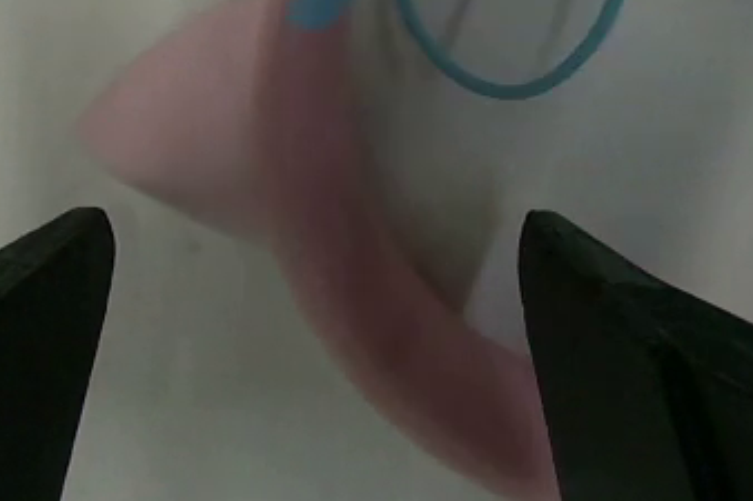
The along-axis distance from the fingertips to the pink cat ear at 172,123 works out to 0.02 metres.
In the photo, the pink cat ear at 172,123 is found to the left of the gripper.
